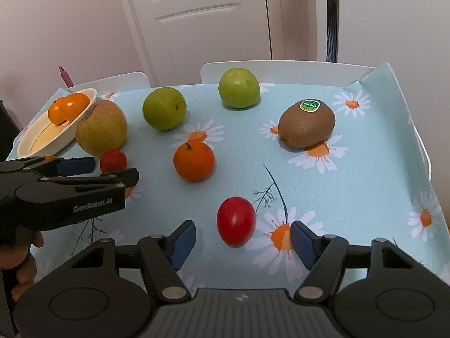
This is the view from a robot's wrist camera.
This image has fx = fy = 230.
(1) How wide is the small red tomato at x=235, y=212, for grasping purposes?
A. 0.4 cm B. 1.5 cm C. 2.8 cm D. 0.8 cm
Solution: C.
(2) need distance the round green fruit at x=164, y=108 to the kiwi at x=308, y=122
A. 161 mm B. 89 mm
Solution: A.
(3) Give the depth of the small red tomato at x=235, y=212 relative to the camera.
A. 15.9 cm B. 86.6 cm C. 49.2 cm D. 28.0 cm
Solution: A.
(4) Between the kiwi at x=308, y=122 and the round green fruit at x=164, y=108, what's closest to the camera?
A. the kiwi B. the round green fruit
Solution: A.
